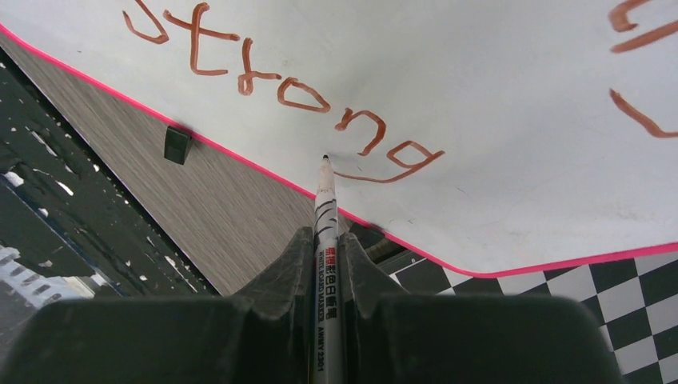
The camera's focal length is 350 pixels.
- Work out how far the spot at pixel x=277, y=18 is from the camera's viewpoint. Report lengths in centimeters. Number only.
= 12.5
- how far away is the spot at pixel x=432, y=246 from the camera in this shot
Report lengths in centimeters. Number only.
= 23.8
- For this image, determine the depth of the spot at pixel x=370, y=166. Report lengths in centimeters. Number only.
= 18.3
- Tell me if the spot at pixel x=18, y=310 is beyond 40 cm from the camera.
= No
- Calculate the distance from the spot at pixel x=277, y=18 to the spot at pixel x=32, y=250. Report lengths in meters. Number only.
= 0.278
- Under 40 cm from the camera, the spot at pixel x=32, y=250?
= Yes
